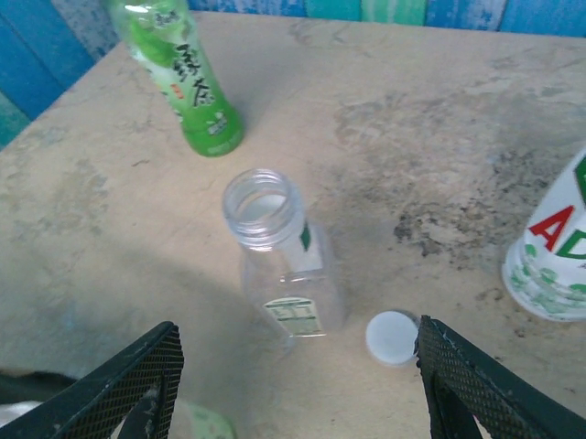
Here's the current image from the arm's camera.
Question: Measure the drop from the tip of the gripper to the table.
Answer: about 19.7 cm

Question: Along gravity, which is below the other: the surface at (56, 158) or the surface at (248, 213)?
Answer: the surface at (56, 158)

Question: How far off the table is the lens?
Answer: about 29.4 cm

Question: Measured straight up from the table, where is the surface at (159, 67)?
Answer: about 12.7 cm

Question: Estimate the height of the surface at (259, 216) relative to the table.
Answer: about 14.8 cm

